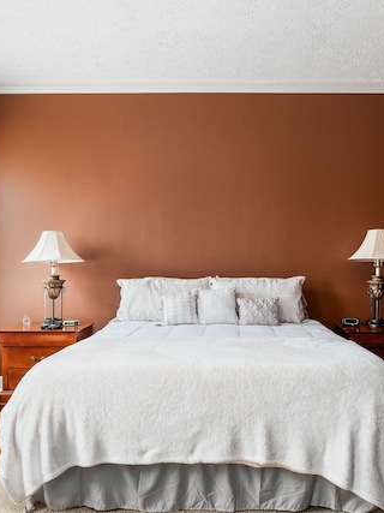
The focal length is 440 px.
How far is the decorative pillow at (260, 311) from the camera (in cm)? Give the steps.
Opposite edges: (237, 311), (278, 312)
True size ≈ 33.6 cm
Size in pixels = sqrt((278 - 237)^2 + (312 - 311)^2) = 41 px
Depth = focal length * true size / size in pixels = 440 * 33.6 / 41 = 360.6 cm
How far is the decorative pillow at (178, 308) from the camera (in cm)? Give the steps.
Opposite edges: (162, 308), (196, 308)
True size ≈ 28.6 cm
Size in pixels = 196 - 162 = 34 px
Depth = focal length * true size / size in pixels = 440 * 28.6 / 34 = 370.1 cm
